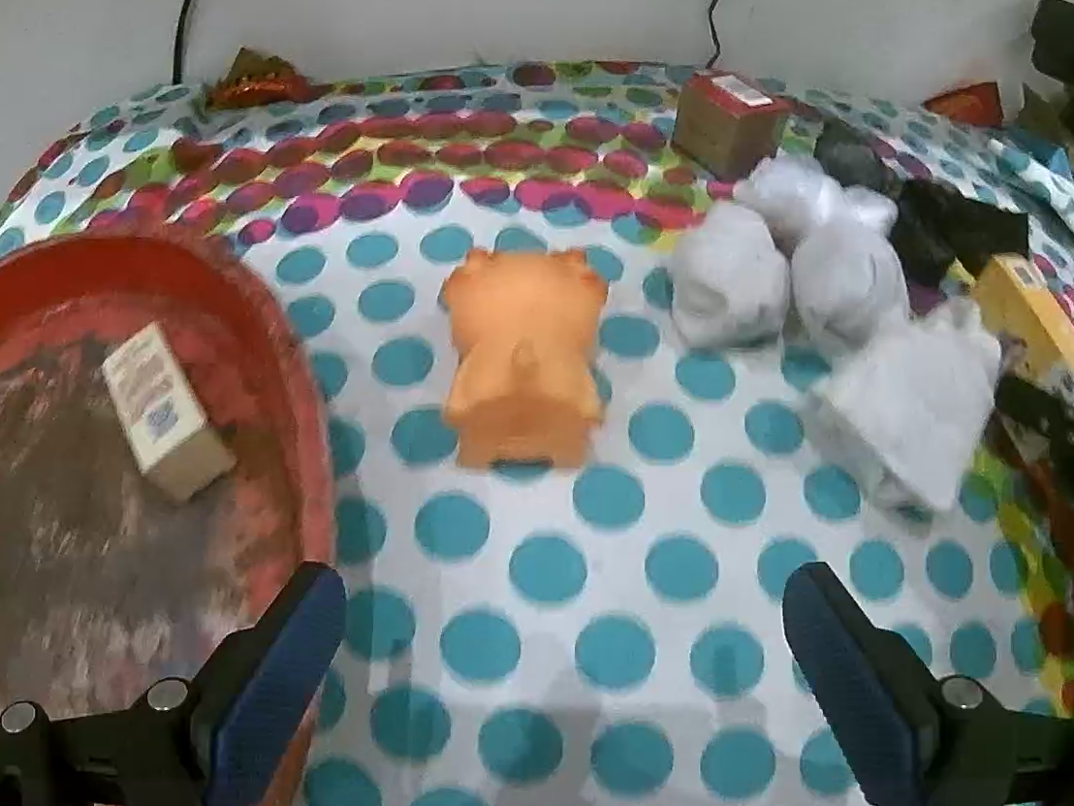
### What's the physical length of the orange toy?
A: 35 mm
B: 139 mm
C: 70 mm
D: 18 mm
C

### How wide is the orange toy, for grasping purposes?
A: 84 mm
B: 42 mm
B

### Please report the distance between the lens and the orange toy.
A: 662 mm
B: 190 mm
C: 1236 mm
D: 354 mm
B

